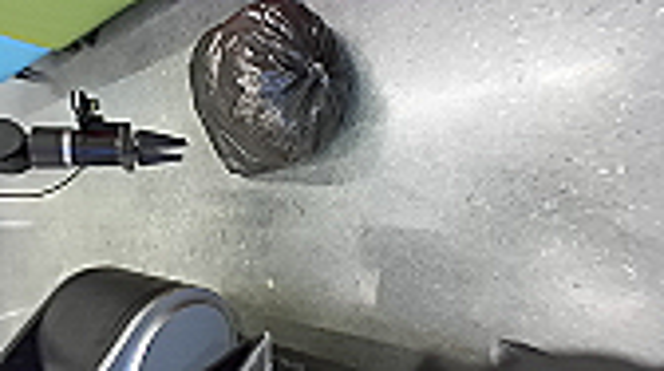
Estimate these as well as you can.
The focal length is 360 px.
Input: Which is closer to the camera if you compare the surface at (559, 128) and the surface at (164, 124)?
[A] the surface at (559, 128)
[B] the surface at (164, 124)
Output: A
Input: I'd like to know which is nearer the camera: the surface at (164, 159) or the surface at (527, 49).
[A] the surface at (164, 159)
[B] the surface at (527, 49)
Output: B
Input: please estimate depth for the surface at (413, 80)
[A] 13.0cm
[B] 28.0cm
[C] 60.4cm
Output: C
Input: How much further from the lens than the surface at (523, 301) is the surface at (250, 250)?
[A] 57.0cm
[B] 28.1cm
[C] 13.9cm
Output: B
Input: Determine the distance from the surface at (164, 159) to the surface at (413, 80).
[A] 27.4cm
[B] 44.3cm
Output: B
